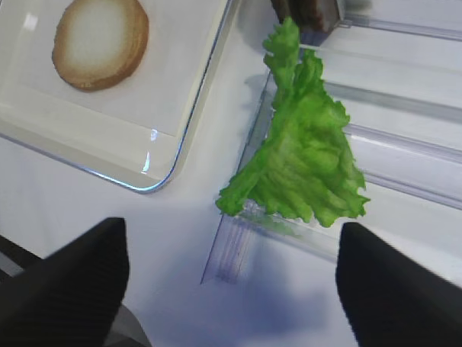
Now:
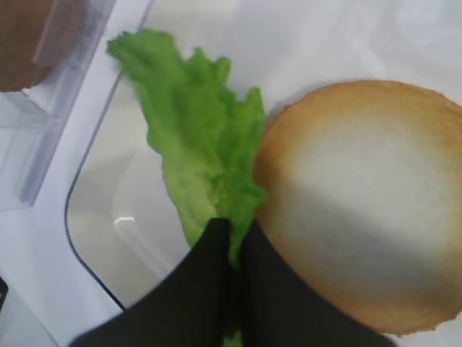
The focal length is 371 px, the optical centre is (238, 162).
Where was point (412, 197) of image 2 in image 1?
[109, 19]
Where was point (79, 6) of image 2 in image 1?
out of view
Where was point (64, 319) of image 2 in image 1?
out of view
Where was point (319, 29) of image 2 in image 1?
out of view
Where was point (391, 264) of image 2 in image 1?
[107, 47]
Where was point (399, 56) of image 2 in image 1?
out of view
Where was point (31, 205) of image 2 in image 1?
out of view
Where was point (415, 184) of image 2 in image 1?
[109, 14]
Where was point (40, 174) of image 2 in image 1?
out of view
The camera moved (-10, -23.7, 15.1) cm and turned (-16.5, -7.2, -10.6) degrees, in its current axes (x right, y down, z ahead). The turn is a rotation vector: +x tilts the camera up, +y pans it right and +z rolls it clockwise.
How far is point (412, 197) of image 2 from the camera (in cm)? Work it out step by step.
Same point in image 1: (109, 19)
Lens distortion: small
With the camera's turn undone = (109, 19) rotated by (16.5, 7.2, 10.6) degrees = (184, -137)
Shift in y = -137 - 197 = -334 px
Pixels from centre = -137 - 162 = -299 px
Depth = (focal length · move down - pixels from centre · move ahead) / shift = (371 · (-23.7) - (-299) · 15.1) / (-334) = (-8792.7 - (-4514.9)) / (-334) = -4277.8 / (-334) = 12.8 cm
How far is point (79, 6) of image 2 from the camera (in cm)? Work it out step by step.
Same point in image 1: out of view, so can't triangulate
Estimated depth ≈ 21.0 cm
